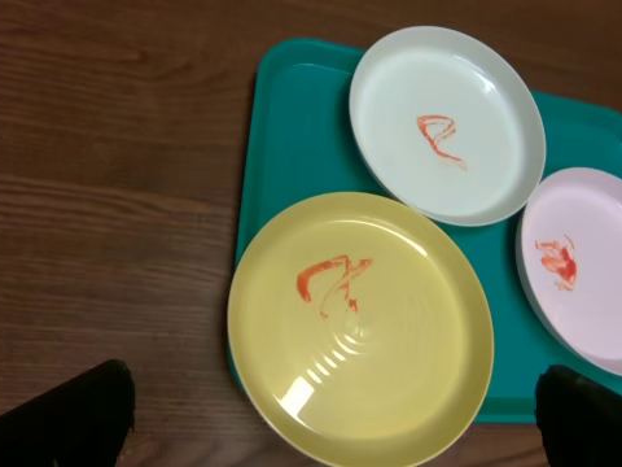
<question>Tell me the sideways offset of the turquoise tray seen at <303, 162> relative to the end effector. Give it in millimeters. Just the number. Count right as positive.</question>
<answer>-25</answer>
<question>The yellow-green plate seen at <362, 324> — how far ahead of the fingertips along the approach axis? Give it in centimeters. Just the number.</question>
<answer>16.5</answer>
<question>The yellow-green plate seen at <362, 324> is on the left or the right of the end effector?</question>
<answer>right</answer>
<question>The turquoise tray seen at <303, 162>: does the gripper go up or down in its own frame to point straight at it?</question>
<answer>down</answer>
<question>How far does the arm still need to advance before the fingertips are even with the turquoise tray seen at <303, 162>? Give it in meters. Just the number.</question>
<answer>0.257</answer>
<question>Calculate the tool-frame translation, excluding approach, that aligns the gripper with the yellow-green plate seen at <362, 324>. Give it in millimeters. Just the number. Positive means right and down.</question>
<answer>[19, 114]</answer>
